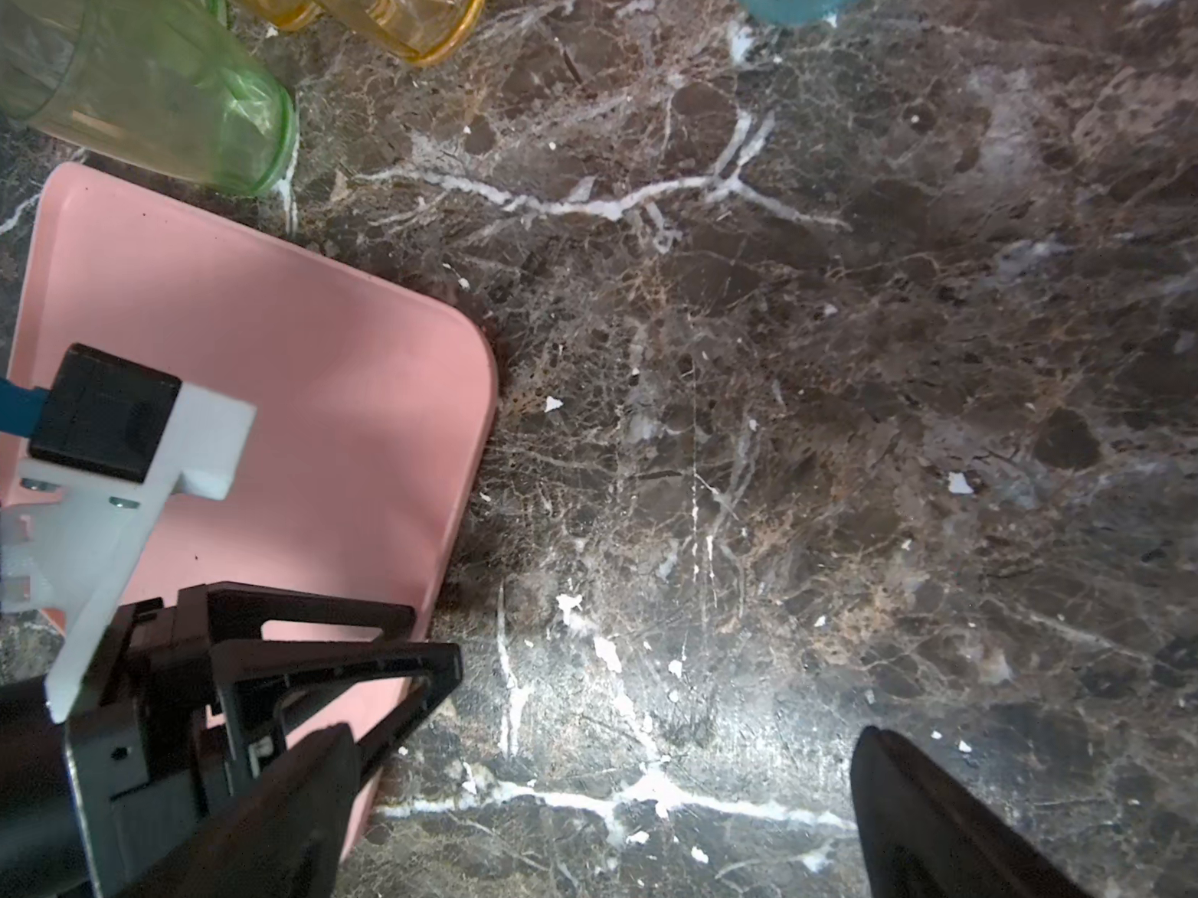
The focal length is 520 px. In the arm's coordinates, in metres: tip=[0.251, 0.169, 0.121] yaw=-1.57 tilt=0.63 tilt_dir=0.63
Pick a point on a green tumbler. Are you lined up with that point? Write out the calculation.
Green tumbler: pixel (118, 69)
Spot straight below the gripper: (709, 614)
Offset right in the image ≈ -0.213 m
Offset up in the image ≈ 0.200 m
Image right, in the arm's axes = (cos(yaw), sin(yaw)) = (cos(-1.57), sin(-1.57)) = (0.001, -1.000)
Image up, in the arm's axes = (-sin(yaw), cos(yaw)) = (1.000, 0.001)
Move = offset right × image right + offset up × image up = -0.213 × (0.001, -1.000) + 0.200 × (1.000, 0.001) = (0.200, 0.213) m
New position = tip + move = (0.251, 0.169) + (0.200, 0.213) = (0.451, 0.382) m
Distance to move = √(0.200² + 0.213²) = 0.292 m
Lined up (within 0.02 m)? 0.292 ≥ 0.02, so no
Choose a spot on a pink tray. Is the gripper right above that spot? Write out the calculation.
Pink tray: pixel (363, 368)
Spot straight below the gripper: (709, 614)
Offset right in the image ≈ -0.164 m
Offset up in the image ≈ 0.099 m
Image right, in the arm's axes = (cos(yaw), sin(yaw)) = (cos(-1.57), sin(-1.57)) = (0.001, -1.000)
Image up, in the arm's axes = (-sin(yaw), cos(yaw)) = (1.000, 0.001)
Move = offset right × image right + offset up × image up = -0.164 × (0.001, -1.000) + 0.099 × (1.000, 0.001) = (0.099, 0.164) m
New position = tip + move = (0.251, 0.169) + (0.099, 0.164) = (0.350, 0.333) m
Distance to move = √(0.099² + 0.164²) = 0.192 m
Lined up (within 0.02 m)? 0.192 ≥ 0.02, so no
